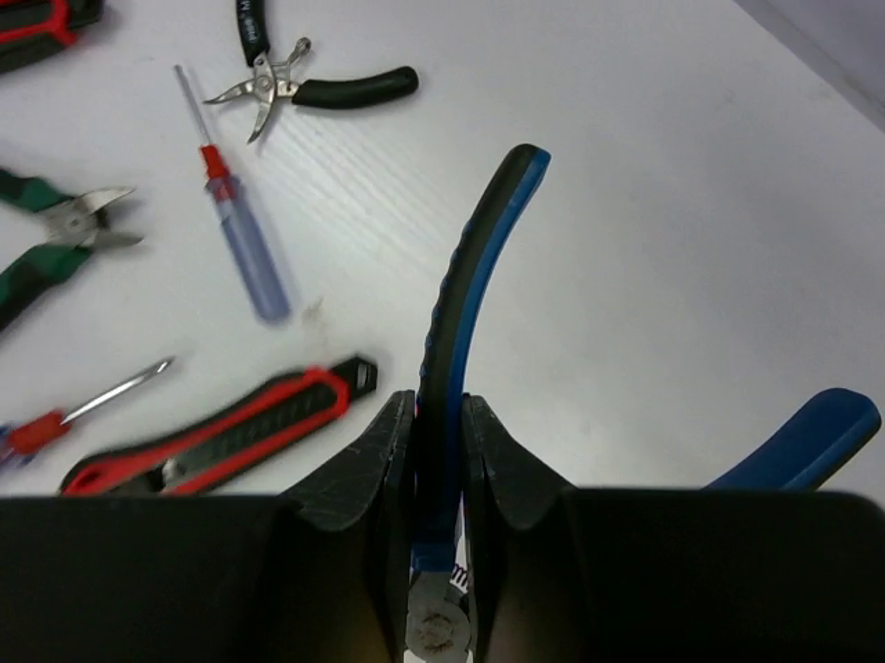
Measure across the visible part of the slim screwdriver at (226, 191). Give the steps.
Physical span ≈ 13.1 cm
Opposite edges: (176, 65), (278, 320)
Span in pixels = √((278 − 176)² + (320 − 65)²) = 275 px
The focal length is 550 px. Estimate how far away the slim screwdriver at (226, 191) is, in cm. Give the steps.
Distance = focal length × physical span ÷ span in pixels = 550 × 13.1 ÷ 275 = 26.2 cm
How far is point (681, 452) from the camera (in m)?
0.268
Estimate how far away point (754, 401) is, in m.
0.270
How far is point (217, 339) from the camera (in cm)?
25.6
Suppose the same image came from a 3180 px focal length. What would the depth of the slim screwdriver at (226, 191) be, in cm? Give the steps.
Distance = focal length × physical span ÷ span in pixels = 3180 × 13.1 ÷ 275 = 151.5 cm
